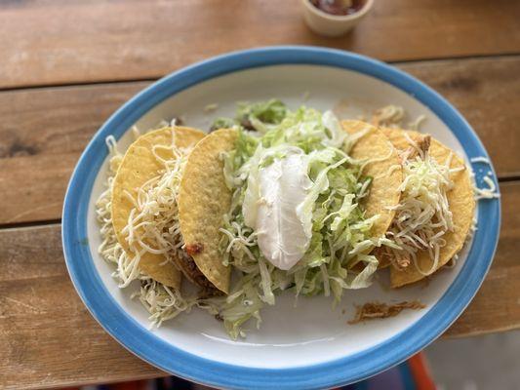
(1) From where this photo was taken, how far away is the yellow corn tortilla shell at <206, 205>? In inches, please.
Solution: about 21.0 in
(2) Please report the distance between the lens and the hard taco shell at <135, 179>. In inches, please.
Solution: about 21.2 in
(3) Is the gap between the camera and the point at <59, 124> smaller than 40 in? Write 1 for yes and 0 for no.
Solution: 1
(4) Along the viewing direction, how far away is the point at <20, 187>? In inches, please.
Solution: about 23.2 in
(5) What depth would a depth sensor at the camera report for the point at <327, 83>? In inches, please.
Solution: about 25.0 in
